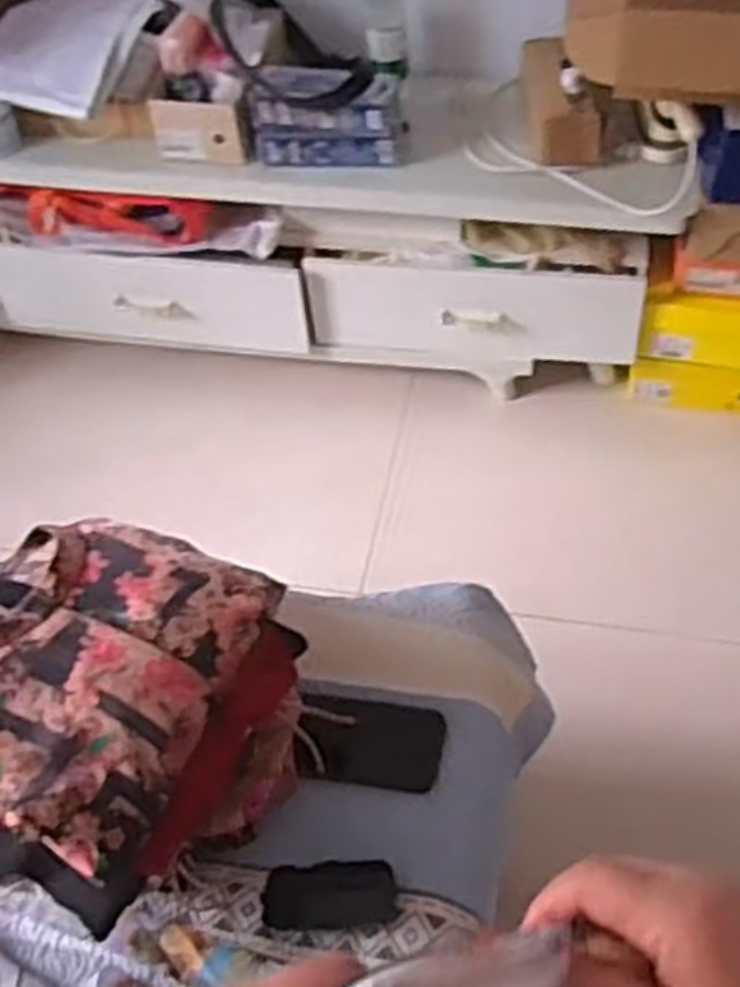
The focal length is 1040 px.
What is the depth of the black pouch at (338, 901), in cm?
87.3
